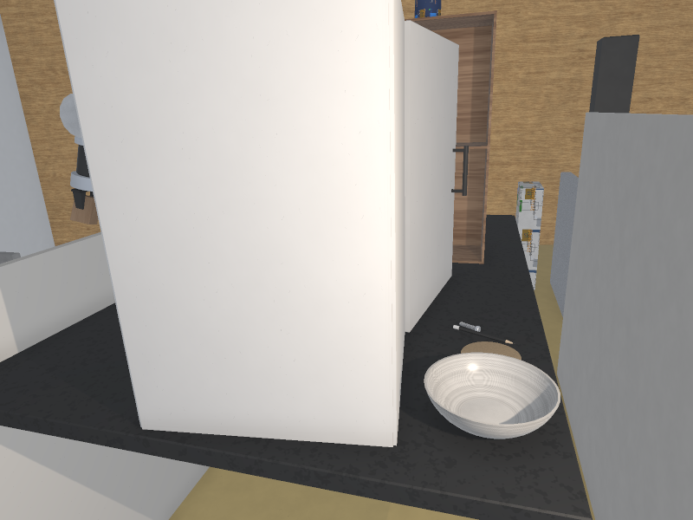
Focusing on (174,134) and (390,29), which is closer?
(390,29)

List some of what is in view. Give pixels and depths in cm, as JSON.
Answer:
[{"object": "bowl", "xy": [491, 394], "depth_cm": 67.5}, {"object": "block", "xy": [86, 213], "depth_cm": 114.2}, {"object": "pencil", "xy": [482, 334], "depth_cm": 85.8}]

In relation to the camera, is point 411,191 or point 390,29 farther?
point 411,191

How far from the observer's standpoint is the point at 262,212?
0.517 meters

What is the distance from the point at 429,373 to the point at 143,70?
20.42 inches

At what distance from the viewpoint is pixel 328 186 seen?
0.497 metres

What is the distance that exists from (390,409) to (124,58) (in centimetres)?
49.8

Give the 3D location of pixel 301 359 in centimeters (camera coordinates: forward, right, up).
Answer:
(56.7, -5.6, -12.2)

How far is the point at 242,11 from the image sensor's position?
457mm

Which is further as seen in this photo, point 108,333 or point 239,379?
point 108,333

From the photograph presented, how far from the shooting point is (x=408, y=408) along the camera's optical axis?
661 millimetres

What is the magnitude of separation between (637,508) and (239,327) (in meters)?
0.945

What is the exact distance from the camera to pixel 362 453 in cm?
57.7

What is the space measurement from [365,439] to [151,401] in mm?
293

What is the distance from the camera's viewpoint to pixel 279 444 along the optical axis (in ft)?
1.967

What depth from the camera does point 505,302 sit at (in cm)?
100.7

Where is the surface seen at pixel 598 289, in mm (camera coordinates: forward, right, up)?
(1372, 748, -86)

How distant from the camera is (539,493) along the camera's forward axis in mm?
506
